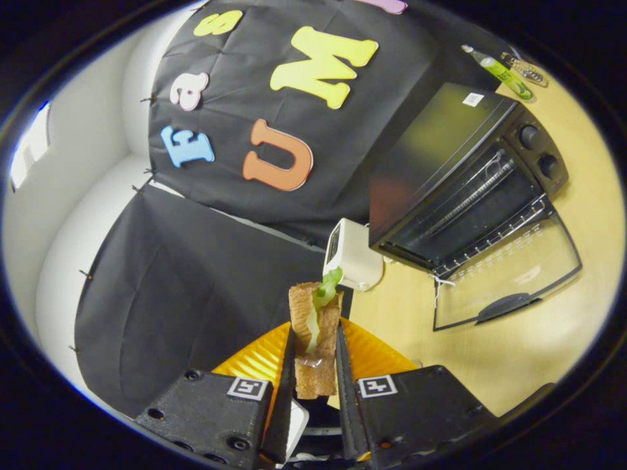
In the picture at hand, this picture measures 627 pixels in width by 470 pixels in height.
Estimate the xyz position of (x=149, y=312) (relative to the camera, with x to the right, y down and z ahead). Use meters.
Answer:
(-0.737, 0.384, 0.682)

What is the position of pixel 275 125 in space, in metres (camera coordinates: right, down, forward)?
(-0.143, -0.478, 0.706)

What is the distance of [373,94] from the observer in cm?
51.1

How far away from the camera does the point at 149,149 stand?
0.985 metres

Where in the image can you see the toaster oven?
(460,176)

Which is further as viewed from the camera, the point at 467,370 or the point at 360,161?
the point at 360,161

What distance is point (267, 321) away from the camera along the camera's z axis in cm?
84.7

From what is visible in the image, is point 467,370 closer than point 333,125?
Yes

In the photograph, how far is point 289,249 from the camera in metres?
1.057

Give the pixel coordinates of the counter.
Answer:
(545, 339)

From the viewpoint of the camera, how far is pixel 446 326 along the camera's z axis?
0.311m

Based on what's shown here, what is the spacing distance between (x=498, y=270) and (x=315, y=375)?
0.341 metres

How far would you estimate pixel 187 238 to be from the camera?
93.8 centimetres

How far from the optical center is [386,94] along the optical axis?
0.497 meters

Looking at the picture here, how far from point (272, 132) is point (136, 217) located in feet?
3.003

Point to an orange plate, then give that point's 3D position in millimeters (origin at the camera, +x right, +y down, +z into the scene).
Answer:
(372, 356), at (29, 68, 86)

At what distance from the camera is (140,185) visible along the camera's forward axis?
1.054m

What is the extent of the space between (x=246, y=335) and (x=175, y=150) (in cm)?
117.5

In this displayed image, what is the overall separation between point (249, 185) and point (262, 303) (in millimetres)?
628

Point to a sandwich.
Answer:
(314, 339)

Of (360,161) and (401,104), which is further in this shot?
(360,161)
